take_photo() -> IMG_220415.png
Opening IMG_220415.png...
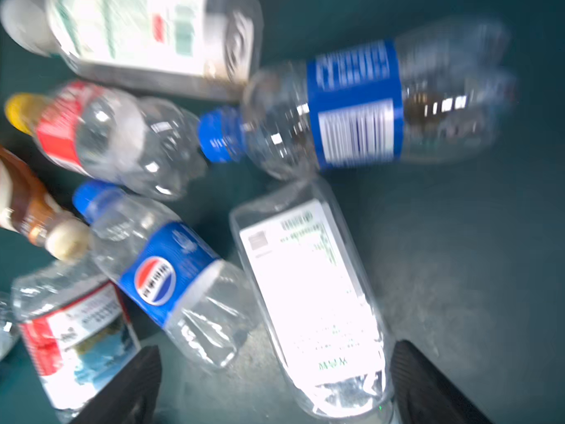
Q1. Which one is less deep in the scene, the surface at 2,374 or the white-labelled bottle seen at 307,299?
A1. white-labelled bottle seen at 307,299

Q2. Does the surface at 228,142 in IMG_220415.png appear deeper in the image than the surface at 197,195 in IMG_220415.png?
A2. No.

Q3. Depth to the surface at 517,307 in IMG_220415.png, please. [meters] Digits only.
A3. 0.173

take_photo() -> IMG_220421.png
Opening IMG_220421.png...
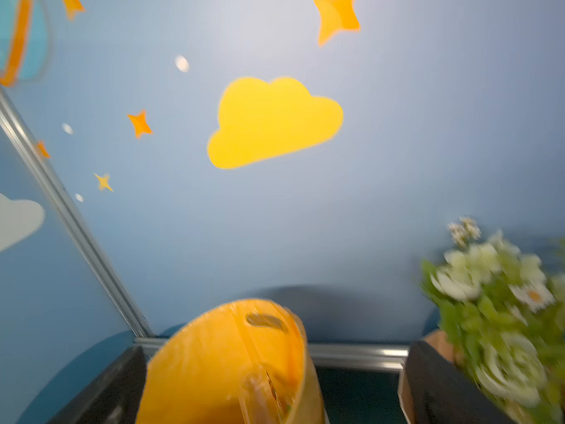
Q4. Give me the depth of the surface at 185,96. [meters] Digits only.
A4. 0.460

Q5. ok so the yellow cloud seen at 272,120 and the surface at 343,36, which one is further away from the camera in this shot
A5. yellow cloud seen at 272,120

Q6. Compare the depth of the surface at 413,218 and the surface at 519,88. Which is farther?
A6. surface at 413,218

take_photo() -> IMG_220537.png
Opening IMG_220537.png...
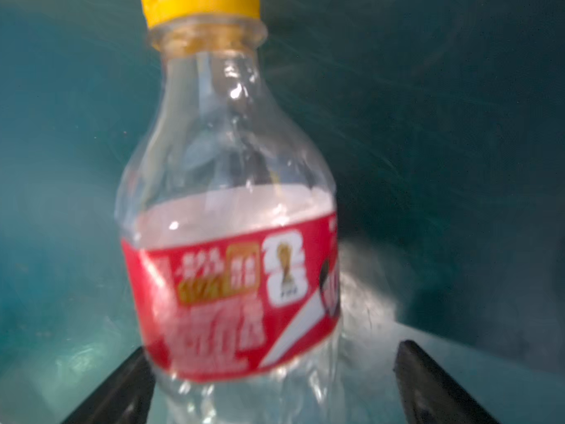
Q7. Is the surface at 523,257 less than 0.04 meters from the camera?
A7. No.

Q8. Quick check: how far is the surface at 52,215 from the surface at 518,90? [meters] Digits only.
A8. 0.229

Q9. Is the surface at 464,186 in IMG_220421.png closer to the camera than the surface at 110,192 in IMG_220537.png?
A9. No.

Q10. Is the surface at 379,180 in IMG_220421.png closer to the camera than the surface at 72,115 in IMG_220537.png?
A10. No.

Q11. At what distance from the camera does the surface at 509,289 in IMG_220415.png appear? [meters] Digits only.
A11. 0.173

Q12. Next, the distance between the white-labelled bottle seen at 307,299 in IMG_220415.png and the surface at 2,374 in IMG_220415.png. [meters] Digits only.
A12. 0.376

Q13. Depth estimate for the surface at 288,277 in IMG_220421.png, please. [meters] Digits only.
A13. 0.593

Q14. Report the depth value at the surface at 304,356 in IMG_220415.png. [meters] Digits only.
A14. 0.152

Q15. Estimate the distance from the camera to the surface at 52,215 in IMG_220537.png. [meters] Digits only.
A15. 0.164

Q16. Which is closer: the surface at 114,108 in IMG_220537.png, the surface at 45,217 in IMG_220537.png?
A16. surface at 114,108 in IMG_220537.png

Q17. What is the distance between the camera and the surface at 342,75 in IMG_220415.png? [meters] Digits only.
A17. 0.131

